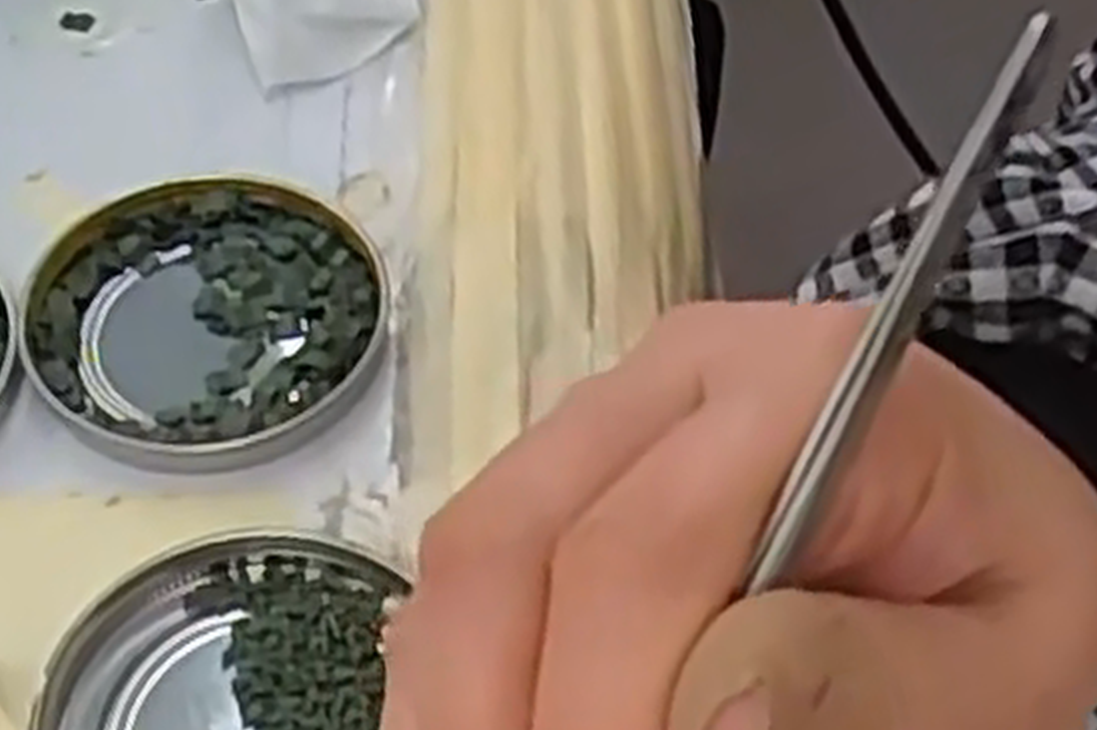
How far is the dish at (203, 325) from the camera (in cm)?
34.6
